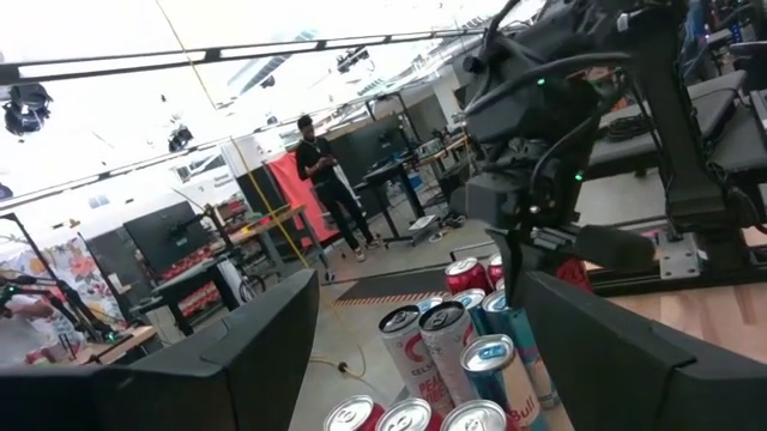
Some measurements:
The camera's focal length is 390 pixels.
### When the blue can near (507,321) is dragged toward the photo's centre, which side of it leads, right or left?
Left

### To centre the blue can near (507,321) by extending the frame, which side should I extend, right or left?
Right

